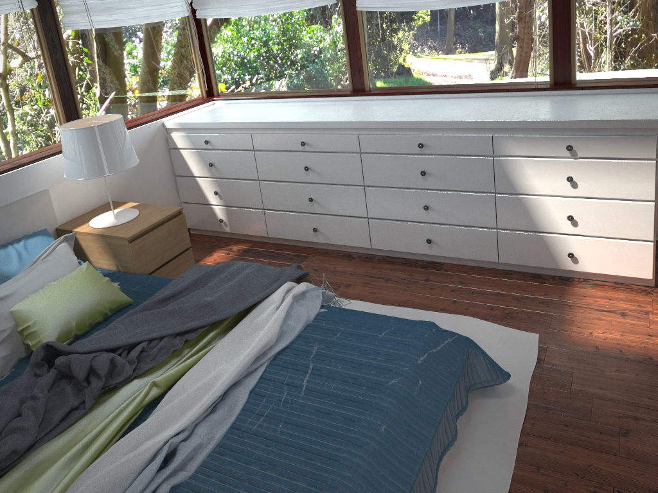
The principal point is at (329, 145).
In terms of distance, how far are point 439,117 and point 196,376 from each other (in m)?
1.85

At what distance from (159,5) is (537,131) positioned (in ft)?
9.09

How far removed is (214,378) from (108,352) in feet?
1.36

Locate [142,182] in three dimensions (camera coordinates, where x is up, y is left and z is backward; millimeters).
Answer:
(-261, 1288, -3869)

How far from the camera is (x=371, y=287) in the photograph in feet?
10.4

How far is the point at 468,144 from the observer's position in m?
3.02

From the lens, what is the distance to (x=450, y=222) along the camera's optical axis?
10.5 feet

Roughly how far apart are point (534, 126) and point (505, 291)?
0.88 meters

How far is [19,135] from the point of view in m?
3.23

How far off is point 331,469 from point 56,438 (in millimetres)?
886

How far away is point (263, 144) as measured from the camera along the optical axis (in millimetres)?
3663

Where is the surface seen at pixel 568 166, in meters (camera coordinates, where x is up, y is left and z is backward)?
(-0.11, -1.20, -2.82)

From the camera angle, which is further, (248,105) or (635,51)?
(248,105)

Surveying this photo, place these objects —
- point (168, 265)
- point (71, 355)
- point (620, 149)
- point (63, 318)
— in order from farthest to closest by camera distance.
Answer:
point (168, 265) > point (620, 149) > point (63, 318) > point (71, 355)

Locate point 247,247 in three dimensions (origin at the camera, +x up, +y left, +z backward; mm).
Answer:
(-713, 564, -3893)

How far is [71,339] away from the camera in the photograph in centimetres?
240

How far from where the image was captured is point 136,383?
2.00 metres

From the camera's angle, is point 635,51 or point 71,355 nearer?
point 71,355

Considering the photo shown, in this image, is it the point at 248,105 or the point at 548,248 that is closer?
the point at 548,248

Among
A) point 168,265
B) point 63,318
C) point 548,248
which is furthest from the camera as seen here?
point 168,265

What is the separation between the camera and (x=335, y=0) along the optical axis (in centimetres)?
383

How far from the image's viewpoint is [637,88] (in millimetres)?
3122

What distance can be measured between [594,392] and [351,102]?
7.49 ft
